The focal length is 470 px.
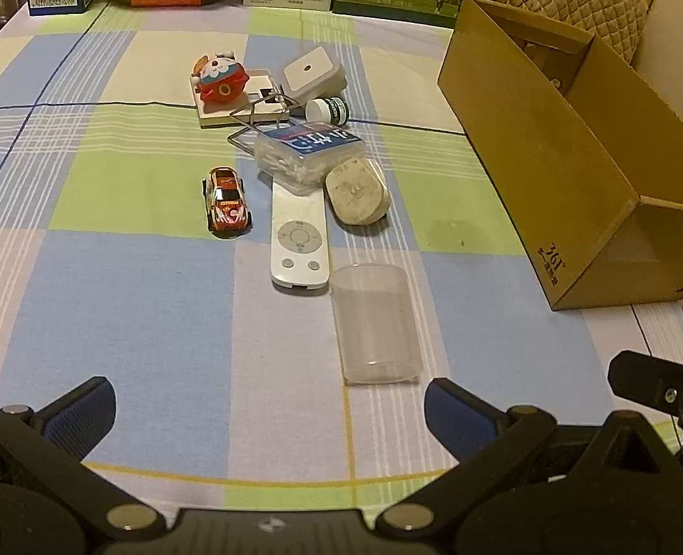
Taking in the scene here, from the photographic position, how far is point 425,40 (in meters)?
0.633

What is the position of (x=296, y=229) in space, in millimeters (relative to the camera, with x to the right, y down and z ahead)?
(-33, -35, 339)

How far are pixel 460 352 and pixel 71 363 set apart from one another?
259mm

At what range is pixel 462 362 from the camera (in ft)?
1.052

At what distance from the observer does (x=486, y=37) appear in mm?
426

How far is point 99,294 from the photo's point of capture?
28.6 cm

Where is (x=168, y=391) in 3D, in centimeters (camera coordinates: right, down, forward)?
(-10.0, 6.8, 26.0)

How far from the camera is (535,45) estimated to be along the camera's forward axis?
0.513 m

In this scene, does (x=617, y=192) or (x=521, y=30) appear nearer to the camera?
(x=617, y=192)

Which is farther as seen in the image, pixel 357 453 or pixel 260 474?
pixel 357 453

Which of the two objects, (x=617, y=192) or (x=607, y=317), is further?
(x=607, y=317)

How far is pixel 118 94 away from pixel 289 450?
0.385 meters

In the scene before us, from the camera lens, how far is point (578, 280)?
33.6 centimetres

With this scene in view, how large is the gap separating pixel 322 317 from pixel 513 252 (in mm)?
193

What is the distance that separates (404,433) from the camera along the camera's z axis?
28.0 centimetres

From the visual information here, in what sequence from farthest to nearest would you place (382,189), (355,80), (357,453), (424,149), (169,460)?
(355,80) > (424,149) > (382,189) > (357,453) > (169,460)

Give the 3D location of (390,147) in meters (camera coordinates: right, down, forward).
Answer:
(0.050, -0.127, 0.453)

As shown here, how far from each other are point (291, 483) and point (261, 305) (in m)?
0.121

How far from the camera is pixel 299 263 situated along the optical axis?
32.2cm

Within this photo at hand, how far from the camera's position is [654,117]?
0.437 metres

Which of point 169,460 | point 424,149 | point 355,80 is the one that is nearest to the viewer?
point 169,460

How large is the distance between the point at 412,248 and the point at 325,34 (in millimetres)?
369

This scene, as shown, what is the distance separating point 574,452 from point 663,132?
0.510 m
